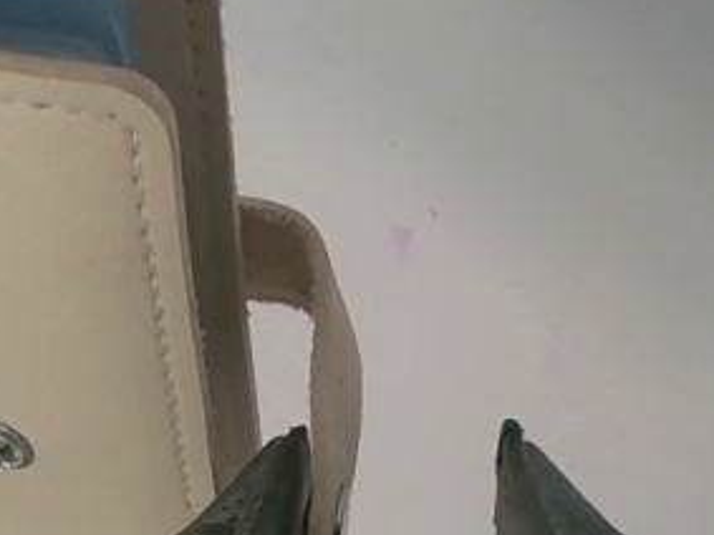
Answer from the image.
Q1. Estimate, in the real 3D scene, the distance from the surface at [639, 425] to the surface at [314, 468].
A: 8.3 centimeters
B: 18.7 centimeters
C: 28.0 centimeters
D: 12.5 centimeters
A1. B: 18.7 centimeters

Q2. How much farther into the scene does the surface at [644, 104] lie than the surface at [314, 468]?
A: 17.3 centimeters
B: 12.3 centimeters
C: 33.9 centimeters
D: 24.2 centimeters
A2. A: 17.3 centimeters

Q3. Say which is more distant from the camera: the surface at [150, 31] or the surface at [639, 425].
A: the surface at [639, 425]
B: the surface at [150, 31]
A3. A: the surface at [639, 425]

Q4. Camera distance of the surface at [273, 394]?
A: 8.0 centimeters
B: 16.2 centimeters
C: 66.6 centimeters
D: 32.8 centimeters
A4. D: 32.8 centimeters

